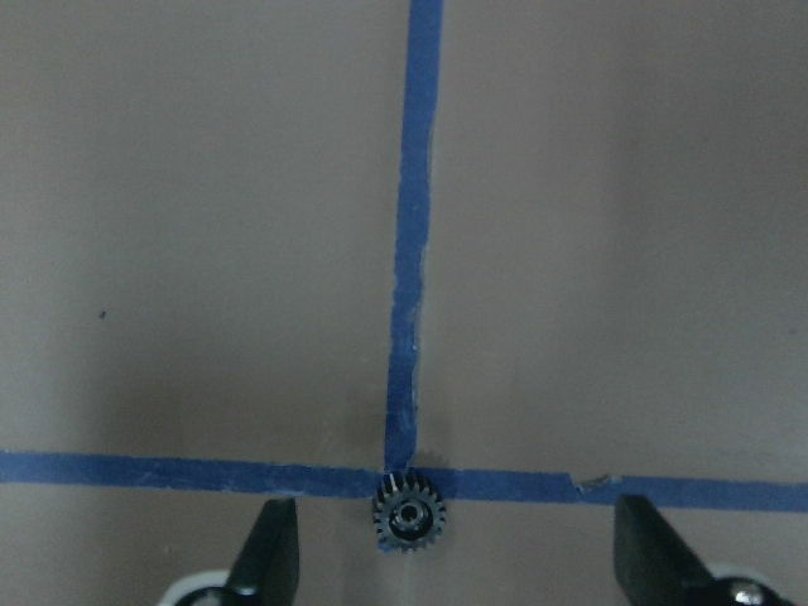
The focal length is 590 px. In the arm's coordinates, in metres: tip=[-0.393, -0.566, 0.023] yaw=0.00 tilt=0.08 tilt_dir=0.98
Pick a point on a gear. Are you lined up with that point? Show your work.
Gear: pixel (408, 505)
Where the gripper would land: (443, 481)
Offset right in the picture ≈ -0.012 m
Offset up in the picture ≈ -0.006 m
Picture right, in the arm's axes = (cos(yaw), sin(yaw)) = (cos(0.00), sin(0.00)) = (1.000, 0.000)
Picture up, in the arm's axes = (-sin(yaw), cos(yaw)) = (0.000, 1.000)
Move = offset right × picture right + offset up × picture up = -0.012 × (1.000, 0.000) + (-0.006) × (0.000, 1.000) = (-0.012, -0.006) m
Target = tip + move = (-0.393, -0.566) + (-0.012, -0.006) = (-0.405, -0.572) m
Length of the move = √((-0.012)² + (-0.006)²) = 0.013 m
Lined up (within 0.02 m)? 0.013 < 0.02, so yes
